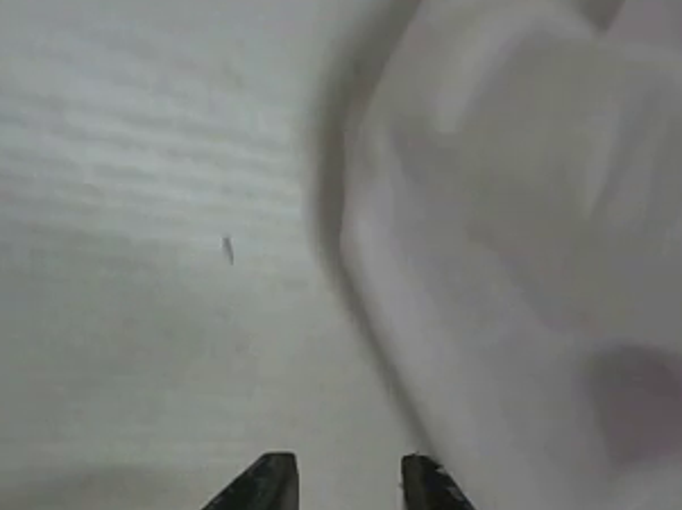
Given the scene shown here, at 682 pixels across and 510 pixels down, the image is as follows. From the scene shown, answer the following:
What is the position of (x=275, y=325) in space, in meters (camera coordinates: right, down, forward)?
(-0.014, 0.015, 0.190)

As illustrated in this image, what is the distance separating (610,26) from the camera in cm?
24.7

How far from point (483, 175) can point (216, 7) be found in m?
0.071

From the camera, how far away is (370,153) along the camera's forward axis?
0.203m

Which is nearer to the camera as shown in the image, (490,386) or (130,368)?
(130,368)

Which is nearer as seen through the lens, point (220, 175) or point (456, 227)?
point (220, 175)

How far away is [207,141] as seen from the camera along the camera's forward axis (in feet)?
0.601

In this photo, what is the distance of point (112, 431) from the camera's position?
6.69 inches

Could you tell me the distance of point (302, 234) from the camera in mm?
194

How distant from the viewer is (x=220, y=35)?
7.30 inches

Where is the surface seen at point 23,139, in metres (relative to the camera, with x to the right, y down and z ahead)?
(-0.057, -0.020, 0.164)

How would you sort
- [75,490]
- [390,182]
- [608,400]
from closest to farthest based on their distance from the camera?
[75,490] → [390,182] → [608,400]

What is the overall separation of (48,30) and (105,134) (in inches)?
0.79

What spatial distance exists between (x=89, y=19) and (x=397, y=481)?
0.392ft

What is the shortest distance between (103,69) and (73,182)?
22 mm

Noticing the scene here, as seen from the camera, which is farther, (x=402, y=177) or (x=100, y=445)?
(x=402, y=177)

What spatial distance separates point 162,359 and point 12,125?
0.051 metres

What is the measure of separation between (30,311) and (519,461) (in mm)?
127

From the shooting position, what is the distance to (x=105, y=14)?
0.567 ft

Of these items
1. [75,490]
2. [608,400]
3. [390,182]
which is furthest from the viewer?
[608,400]

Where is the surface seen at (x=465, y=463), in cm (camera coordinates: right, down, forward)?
(3.1, 5.1, 21.4)

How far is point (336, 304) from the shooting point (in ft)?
0.651

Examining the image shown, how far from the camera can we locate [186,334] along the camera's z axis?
179 mm
